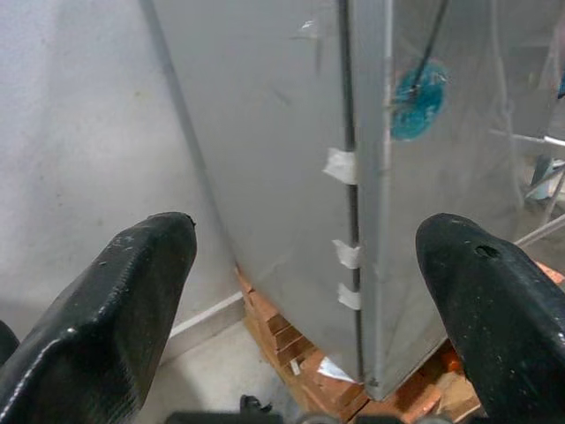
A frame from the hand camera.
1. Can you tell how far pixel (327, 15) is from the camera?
About 300 mm
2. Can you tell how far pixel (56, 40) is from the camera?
About 562 mm
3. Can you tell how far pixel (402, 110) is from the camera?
About 322 mm
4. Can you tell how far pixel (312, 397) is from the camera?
About 746 mm
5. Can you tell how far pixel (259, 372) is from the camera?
About 887 mm
